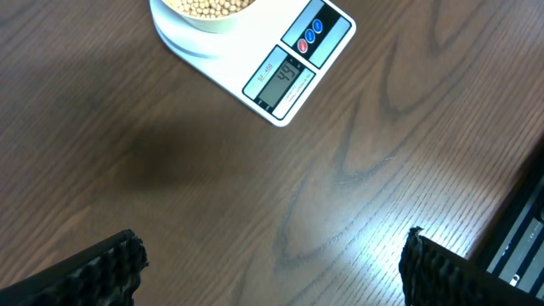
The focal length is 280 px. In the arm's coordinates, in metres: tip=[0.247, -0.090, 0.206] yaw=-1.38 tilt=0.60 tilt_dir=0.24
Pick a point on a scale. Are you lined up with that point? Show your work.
Scale: at (267, 60)
Going straight down, the gripper lands at: (279, 210)
Error right in the image ≈ -0.014 m
Error up in the image ≈ 0.164 m
Image right, in the arm's axes = (cos(yaw), sin(yaw)) = (cos(-1.38), sin(-1.38)) = (0.190, -0.982)
Image up, in the arm's axes = (-sin(yaw), cos(yaw)) = (0.982, 0.190)
Move = error right × image right + error up × image up = -0.014 × (0.190, -0.982) + 0.164 × (0.982, 0.190) = (0.158, 0.045) m
Goal = tip + move = (0.247, -0.090) + (0.158, 0.045) = (0.405, -0.045) m
Distance to move = √(0.158² + 0.045²) = 0.164 m
Lined up (within 0.02 m)? 0.164 ≥ 0.02, so no
